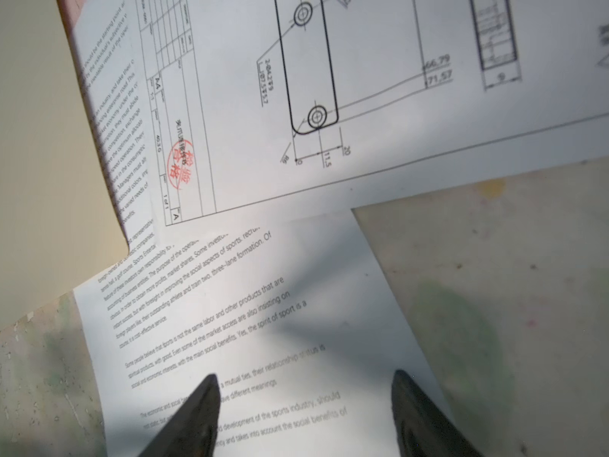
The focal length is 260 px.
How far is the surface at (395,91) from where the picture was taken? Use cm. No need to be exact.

9 centimetres

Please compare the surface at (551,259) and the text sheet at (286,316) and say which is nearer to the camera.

The surface at (551,259)

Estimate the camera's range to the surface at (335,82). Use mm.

101 millimetres

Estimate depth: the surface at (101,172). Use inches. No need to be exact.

6 inches

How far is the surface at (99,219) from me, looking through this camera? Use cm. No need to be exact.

17 centimetres

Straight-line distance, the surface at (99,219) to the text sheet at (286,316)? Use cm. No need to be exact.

15 centimetres

